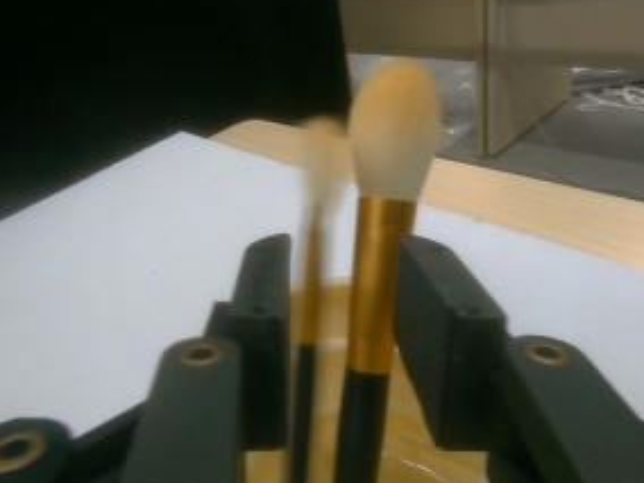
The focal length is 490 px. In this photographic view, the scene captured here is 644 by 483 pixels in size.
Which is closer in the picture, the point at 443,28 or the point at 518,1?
the point at 518,1

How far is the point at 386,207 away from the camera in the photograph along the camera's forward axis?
0.110 meters

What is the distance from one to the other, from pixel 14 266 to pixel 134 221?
3.99 inches

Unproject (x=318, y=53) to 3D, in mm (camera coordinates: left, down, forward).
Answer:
(10, -479, 1255)

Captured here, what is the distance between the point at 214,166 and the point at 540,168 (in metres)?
1.462

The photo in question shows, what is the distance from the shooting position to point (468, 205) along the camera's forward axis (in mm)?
387

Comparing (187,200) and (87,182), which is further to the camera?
(87,182)

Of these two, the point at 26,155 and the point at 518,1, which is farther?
the point at 518,1

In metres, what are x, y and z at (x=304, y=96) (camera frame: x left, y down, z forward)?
(0.045, -0.374, 1.270)

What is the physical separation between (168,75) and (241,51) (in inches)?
8.78

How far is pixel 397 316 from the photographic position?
0.103 metres

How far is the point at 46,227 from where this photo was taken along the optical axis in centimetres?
43.5

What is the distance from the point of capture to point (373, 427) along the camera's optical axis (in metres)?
0.112

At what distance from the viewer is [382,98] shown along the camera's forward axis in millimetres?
117

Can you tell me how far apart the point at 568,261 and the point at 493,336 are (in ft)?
0.791

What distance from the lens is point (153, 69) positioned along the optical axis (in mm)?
888

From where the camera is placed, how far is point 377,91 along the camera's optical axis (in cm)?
11.7

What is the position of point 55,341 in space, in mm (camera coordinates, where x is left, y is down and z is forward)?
(171, 64, 307)

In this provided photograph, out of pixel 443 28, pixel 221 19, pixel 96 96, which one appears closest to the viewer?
pixel 96 96

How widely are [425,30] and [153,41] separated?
3.428 feet

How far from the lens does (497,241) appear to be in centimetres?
31.2

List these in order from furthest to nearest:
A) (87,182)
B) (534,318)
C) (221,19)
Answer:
(221,19), (87,182), (534,318)

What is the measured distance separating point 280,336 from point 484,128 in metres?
1.766
